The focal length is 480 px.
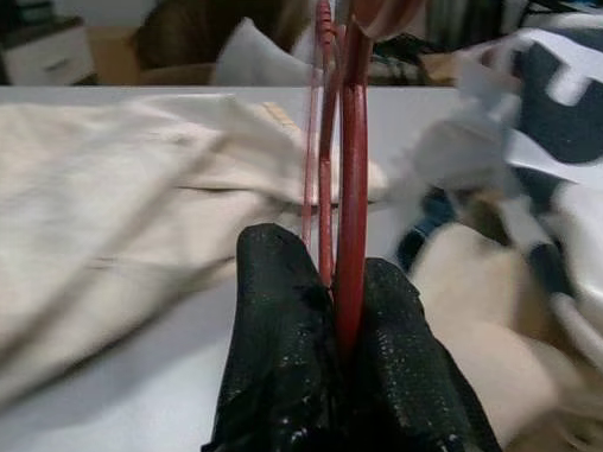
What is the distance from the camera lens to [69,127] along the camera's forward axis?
0.42 meters

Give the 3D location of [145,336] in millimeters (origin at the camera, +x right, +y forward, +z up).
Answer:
(-86, 265, -61)

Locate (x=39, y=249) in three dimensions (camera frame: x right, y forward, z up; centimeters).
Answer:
(-14.0, 25.6, -1.3)

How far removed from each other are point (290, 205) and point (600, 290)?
0.23m

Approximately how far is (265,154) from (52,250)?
0.17m

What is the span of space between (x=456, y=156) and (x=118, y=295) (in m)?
0.23

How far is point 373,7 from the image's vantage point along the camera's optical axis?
0.212ft

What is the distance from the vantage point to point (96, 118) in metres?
0.35

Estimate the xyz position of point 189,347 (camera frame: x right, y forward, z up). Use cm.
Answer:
(-6.0, 25.8, -6.5)

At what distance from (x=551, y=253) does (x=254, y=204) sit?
0.20m

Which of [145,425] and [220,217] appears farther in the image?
[220,217]

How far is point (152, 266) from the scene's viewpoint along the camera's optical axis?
26.0 centimetres

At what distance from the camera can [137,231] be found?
0.28m

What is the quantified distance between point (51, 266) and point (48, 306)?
23mm

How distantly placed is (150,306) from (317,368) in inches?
8.64

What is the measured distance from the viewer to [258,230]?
0.289 feet

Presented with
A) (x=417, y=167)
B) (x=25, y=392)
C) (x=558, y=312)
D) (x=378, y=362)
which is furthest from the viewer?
(x=417, y=167)

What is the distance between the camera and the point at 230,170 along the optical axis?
350mm

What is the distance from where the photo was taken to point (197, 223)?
301 millimetres

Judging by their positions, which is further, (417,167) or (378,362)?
(417,167)

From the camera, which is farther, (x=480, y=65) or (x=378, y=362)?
(x=480, y=65)

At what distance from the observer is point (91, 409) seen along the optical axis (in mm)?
224

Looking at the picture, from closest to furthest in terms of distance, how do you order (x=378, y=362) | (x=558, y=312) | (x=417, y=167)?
(x=378, y=362) < (x=558, y=312) < (x=417, y=167)
